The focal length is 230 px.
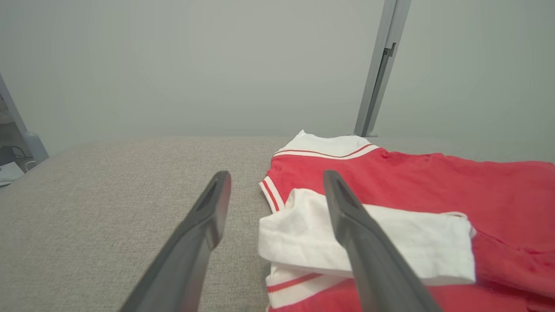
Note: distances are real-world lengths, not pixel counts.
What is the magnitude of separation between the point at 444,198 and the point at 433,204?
0.070ft

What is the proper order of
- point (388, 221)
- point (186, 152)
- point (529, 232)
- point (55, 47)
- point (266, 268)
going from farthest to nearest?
1. point (55, 47)
2. point (186, 152)
3. point (529, 232)
4. point (266, 268)
5. point (388, 221)

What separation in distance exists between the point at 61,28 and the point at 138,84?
0.20 m

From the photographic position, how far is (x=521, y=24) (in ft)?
1.95

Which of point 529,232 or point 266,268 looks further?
point 529,232

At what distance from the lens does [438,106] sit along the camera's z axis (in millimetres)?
711

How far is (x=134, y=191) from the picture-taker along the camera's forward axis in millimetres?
266

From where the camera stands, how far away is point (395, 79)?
66.4 centimetres

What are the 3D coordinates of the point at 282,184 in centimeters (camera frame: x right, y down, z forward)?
(0.6, 3.2, 26.5)

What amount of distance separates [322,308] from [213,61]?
0.60 m

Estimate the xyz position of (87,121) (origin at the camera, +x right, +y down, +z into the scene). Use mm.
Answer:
(-532, -97, 653)

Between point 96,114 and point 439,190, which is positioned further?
point 96,114

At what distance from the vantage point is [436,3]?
56.8 cm

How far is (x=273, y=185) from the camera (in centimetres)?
25.8

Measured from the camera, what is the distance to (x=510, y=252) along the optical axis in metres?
0.16

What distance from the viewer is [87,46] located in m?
0.56

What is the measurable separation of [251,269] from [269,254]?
48 mm

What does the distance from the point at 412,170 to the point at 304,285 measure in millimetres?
229

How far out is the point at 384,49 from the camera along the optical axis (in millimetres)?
626

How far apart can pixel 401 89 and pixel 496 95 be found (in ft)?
1.07

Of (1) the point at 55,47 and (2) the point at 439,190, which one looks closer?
(2) the point at 439,190

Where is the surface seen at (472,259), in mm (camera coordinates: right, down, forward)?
(112, 60, 126)

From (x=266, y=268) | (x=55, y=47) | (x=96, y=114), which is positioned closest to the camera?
(x=266, y=268)
